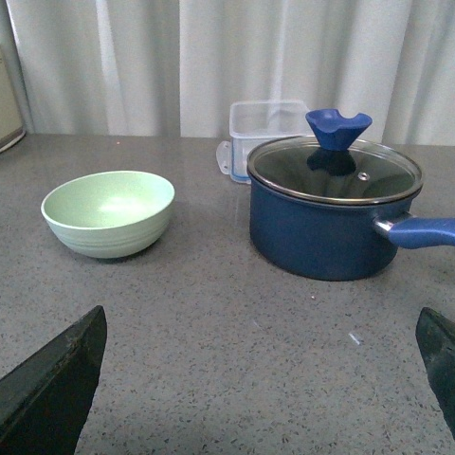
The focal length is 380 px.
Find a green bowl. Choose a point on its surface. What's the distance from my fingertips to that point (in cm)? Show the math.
Where the fingertips would meet: pixel (252, 316), depth ≈ 10.0 cm
Green bowl: pixel (105, 213), depth ≈ 44.7 cm
Forward = object depth - fingertip depth = 44.7 - 10.0 = 34.7 cm
Right of the fingertips ≈ -14.7 cm
Down from the fingertips ≈ -4.4 cm
Straight-line distance = √(forward² + right² + down²) = √(34.7² + (-14.7)² + (-4.4)²) = 37.9 cm
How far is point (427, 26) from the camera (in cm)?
63.9
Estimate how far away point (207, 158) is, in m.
0.656
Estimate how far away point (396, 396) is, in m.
0.255
